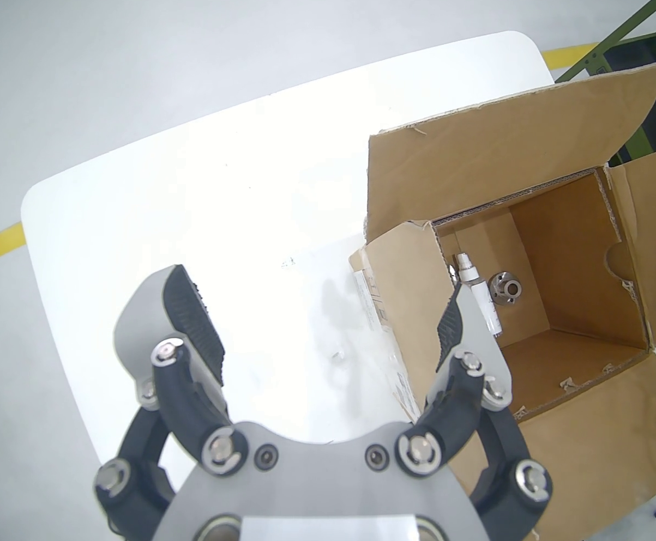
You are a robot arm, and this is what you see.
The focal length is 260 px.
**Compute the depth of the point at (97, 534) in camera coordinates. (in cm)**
33.2 centimetres.

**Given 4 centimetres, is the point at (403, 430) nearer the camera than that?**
Nope.

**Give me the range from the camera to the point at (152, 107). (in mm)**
373 millimetres.

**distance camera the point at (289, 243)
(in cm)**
35.4 centimetres.

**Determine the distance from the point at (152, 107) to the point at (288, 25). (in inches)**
9.6 inches.

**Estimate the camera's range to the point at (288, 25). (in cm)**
38.7 centimetres.

